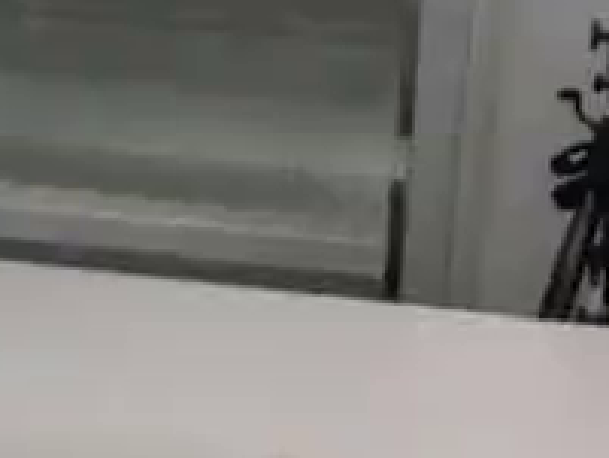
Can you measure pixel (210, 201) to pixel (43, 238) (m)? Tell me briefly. Between pixel (210, 201) and pixel (43, 238), the distance is 0.207 metres.
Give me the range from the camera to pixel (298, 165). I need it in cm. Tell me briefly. Pixel (298, 165) sits 154.1 centimetres from the camera.
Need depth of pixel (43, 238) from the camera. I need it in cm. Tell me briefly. In this image, the depth of pixel (43, 238) is roughly 124.0 centimetres.
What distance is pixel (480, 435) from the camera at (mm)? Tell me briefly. Measured from the camera, pixel (480, 435) is 497 millimetres away.
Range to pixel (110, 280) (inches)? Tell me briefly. Pixel (110, 280) has a depth from the camera of 29.2 inches.
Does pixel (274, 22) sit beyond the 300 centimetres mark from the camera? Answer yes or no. No
